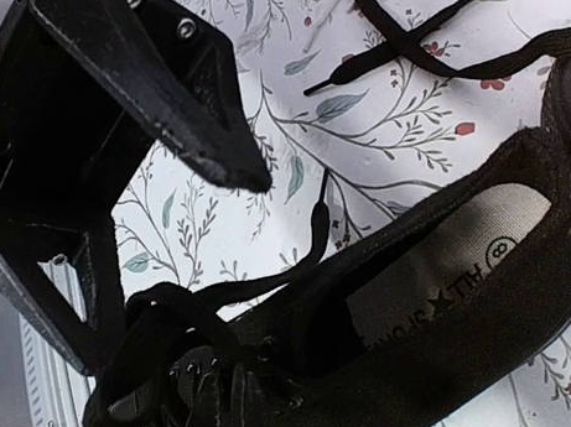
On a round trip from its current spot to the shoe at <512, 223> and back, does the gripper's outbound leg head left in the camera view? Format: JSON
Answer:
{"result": "no"}
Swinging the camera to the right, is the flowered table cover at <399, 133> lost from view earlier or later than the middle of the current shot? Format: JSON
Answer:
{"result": "later"}
